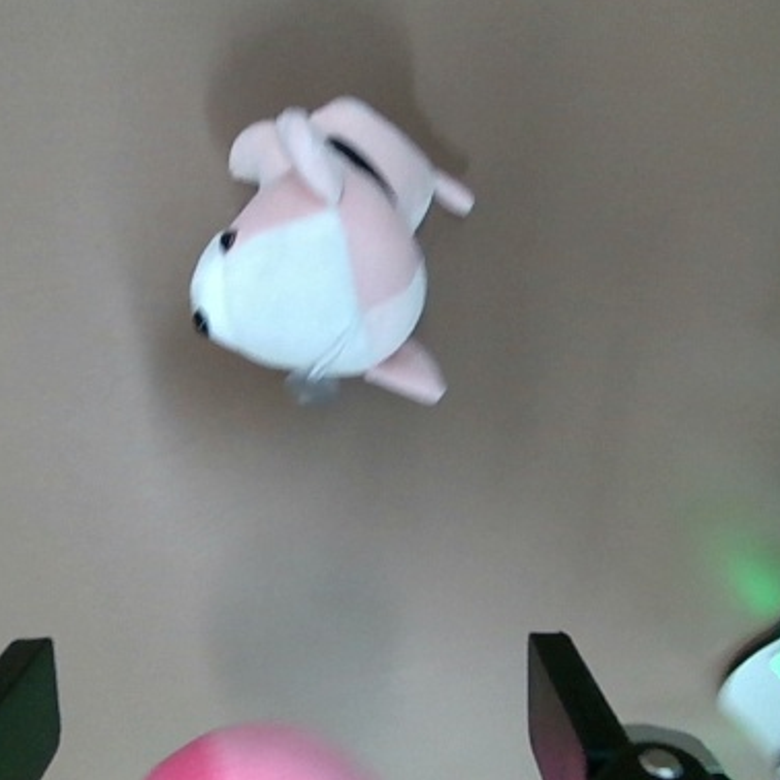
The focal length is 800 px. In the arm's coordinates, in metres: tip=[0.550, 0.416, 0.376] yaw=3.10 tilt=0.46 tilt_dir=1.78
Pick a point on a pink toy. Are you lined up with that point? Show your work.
Pink toy: pixel (310, 285)
Going straight down, the gripper lands at: (243, 139)
Gap right in the image ≈ 0.024 m
Gap up in the image ≈ -0.023 m
Image right, in the arm's axes = (cos(yaw), sin(yaw)) = (cos(3.10), sin(3.10)) = (-0.999, 0.042)
Image up, in the arm's axes = (-sin(yaw), cos(yaw)) = (-0.042, -0.999)
Move = gap right × image right + gap up × image up = 0.024 × (-0.999, 0.042) + (-0.023) × (-0.042, -0.999) = (-0.023, 0.024) m
Target = tip + move = (0.550, 0.416) + (-0.023, 0.024) = (0.527, 0.440) m
Distance to move = √((-0.023)² + 0.024²) = 0.033 m
Lined up (within 0.02 m)? 0.033 ≥ 0.02, so no
